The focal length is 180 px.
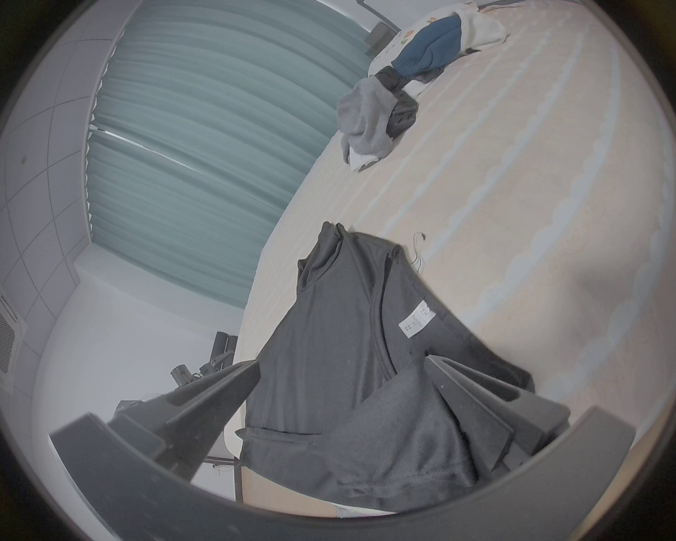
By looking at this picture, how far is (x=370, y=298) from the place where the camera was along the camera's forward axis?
0.680 ft

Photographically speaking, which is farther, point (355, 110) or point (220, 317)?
point (220, 317)

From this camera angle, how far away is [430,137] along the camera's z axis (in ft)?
0.735

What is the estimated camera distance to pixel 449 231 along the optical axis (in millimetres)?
158

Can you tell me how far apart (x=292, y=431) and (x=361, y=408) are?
16.9 cm

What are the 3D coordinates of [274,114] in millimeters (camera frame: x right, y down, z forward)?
(-475, -1163, 1061)

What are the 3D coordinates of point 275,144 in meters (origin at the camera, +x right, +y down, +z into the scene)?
(-0.491, -0.991, 1.215)

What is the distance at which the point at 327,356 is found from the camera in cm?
23.3

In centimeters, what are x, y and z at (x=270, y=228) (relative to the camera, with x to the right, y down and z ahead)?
(-66.1, -41.5, 170.4)

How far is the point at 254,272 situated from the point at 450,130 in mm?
2225

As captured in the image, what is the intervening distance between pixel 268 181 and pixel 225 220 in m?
0.602

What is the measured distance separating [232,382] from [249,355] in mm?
659

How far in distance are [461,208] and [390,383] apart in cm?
17.5

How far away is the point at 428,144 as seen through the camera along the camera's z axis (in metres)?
0.222

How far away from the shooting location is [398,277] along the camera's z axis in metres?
0.191

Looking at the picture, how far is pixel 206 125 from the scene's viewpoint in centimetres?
98.5

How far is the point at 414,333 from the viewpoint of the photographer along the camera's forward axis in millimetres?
148

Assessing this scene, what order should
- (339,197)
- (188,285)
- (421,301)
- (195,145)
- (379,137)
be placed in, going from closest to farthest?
(421,301)
(379,137)
(339,197)
(195,145)
(188,285)

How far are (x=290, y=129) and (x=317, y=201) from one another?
1.055 meters

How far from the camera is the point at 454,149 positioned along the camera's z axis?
0.583 feet

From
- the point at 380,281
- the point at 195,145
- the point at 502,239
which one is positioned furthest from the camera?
the point at 195,145

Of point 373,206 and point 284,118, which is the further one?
point 284,118

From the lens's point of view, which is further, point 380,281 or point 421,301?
point 380,281
